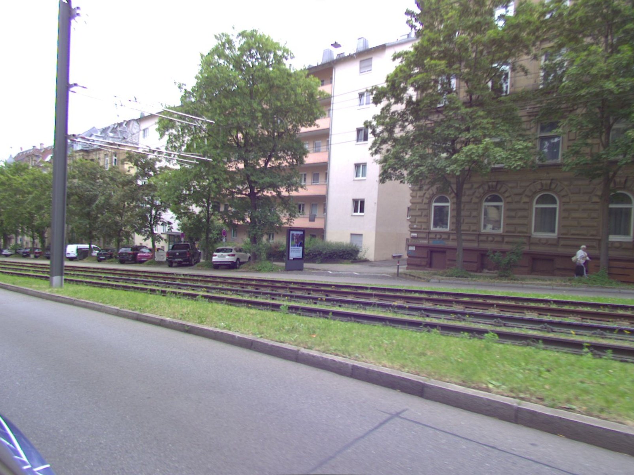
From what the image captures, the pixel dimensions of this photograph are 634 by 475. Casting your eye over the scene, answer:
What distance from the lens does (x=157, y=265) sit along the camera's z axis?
34.3 metres

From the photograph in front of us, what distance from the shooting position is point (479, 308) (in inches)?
352

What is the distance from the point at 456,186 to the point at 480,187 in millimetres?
3928

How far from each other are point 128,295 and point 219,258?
1721 cm

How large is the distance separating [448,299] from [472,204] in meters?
13.3

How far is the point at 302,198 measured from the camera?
37077 mm

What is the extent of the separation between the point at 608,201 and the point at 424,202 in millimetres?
9222

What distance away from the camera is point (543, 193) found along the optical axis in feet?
65.9

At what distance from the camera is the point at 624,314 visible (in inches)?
316

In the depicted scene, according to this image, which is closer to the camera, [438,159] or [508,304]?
[508,304]

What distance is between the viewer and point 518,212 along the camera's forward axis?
20.7 m

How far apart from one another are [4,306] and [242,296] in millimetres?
5965

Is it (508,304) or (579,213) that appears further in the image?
(579,213)

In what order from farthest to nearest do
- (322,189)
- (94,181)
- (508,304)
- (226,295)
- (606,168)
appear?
(94,181) > (322,189) > (606,168) > (226,295) > (508,304)

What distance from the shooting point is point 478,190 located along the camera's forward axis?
72.5ft

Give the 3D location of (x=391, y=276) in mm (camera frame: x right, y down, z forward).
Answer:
(4164, 2119, 22016)

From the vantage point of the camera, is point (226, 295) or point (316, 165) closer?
point (226, 295)

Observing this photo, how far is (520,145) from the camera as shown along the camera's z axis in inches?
598

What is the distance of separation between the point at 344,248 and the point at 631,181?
17.2 meters

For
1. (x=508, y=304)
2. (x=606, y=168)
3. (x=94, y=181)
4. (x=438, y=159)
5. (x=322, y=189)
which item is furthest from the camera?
(x=94, y=181)

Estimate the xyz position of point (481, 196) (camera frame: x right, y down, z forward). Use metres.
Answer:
(9.22, -2.22, 21.98)

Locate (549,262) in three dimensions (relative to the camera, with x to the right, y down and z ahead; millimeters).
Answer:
(11865, 1248, 19963)

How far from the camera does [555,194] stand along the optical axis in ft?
64.7
